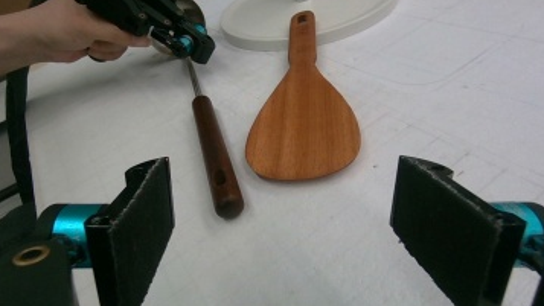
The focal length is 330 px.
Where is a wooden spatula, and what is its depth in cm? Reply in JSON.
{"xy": [304, 143], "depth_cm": 21.5}
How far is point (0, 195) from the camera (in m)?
1.37
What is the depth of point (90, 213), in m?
0.07
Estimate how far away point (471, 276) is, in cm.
7.0
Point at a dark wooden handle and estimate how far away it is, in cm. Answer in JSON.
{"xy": [223, 178], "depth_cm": 20.3}
